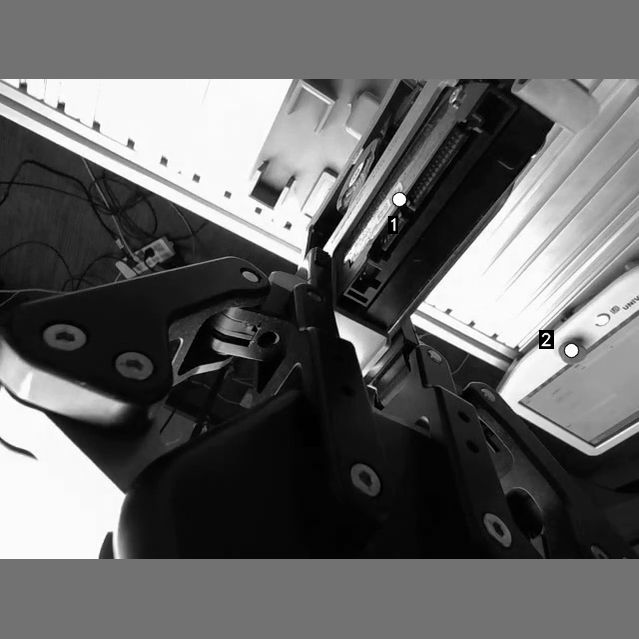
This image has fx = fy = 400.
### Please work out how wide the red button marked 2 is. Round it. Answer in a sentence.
The width across the red button marked 2 works out to 3 centimetres.

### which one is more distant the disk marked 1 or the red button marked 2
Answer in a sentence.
Comparing the disk marked 1 with the red button marked 2, the object at greater depth is the red button.

